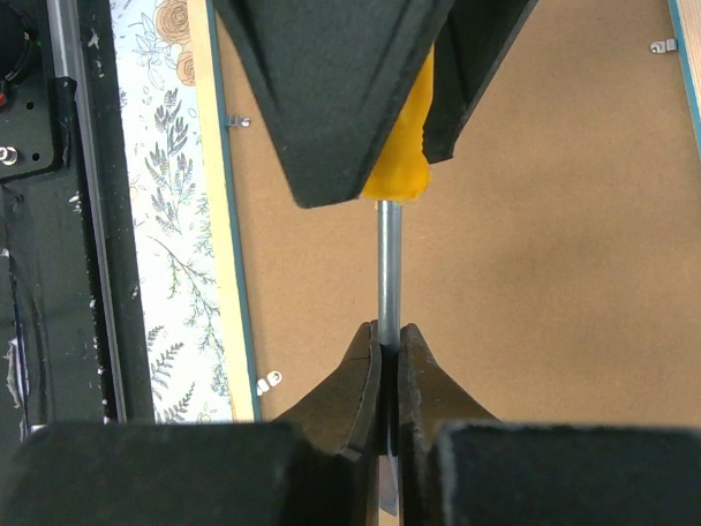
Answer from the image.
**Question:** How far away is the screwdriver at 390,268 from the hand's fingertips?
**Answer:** 3.8 centimetres

